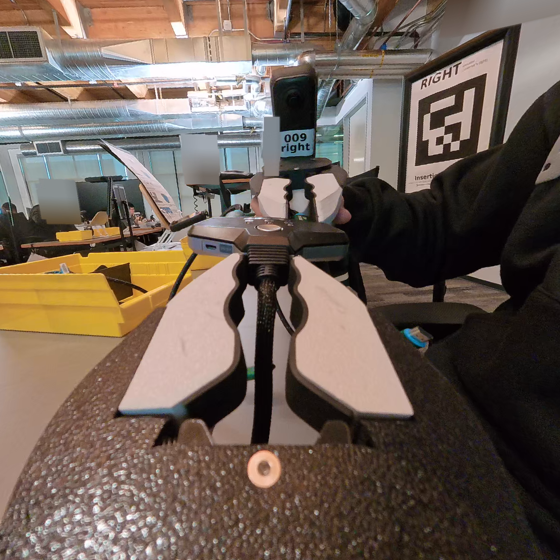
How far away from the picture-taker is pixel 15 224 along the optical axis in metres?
2.972

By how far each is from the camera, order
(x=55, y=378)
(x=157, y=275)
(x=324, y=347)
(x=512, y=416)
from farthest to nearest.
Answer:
(x=157, y=275) > (x=55, y=378) > (x=512, y=416) > (x=324, y=347)

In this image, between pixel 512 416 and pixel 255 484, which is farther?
pixel 512 416

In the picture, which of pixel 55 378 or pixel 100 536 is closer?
pixel 100 536

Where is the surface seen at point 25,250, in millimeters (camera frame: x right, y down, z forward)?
(-2906, -331, 2962)

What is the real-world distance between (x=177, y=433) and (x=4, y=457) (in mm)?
257

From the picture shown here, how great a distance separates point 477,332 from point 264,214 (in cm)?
27.4

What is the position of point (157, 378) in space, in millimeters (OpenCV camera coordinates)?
(-31, 25, 67)

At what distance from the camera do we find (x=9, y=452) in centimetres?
20.2

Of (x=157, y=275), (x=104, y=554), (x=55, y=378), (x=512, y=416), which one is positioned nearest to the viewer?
(x=104, y=554)

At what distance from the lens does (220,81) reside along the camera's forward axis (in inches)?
145.19

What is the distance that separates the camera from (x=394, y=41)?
3.579 meters

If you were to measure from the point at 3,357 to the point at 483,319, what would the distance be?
61.7 cm

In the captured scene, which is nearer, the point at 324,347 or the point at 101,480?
the point at 101,480

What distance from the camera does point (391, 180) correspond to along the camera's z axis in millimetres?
3999

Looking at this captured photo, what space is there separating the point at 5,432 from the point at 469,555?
0.337 metres

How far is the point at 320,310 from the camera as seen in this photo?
0.303 feet

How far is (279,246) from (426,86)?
2.525 feet

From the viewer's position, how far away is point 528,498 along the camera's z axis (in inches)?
8.04

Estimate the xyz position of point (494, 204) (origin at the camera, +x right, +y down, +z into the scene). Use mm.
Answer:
(262, -93, 349)

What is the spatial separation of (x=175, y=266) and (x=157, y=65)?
148.78 inches

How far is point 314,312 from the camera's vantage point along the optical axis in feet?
0.300

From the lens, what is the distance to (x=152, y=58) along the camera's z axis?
3.085 metres
